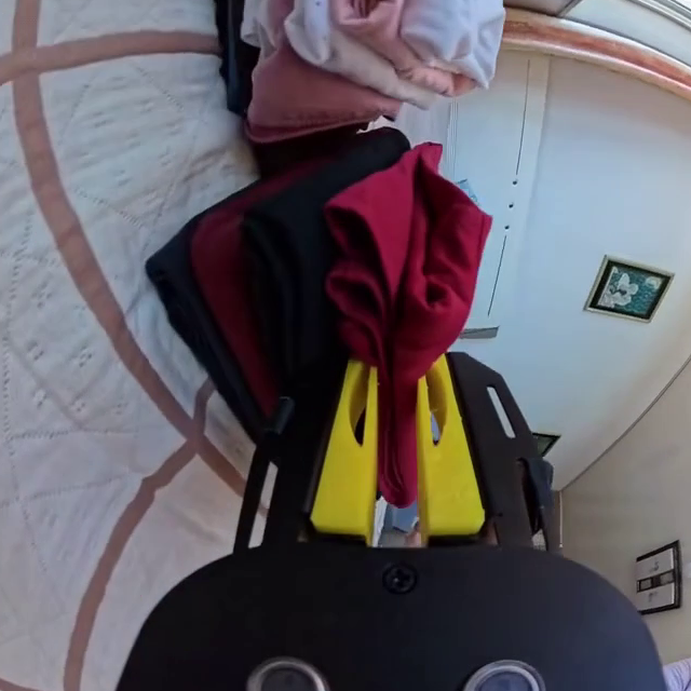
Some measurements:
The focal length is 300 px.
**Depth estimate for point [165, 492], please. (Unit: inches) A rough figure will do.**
5 inches

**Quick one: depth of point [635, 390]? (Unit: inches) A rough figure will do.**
76 inches

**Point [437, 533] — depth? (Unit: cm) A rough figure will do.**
6 centimetres

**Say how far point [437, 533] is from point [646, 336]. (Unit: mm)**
2770 millimetres

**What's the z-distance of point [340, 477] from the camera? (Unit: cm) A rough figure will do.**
7 centimetres

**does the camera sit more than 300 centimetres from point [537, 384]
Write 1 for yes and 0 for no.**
0

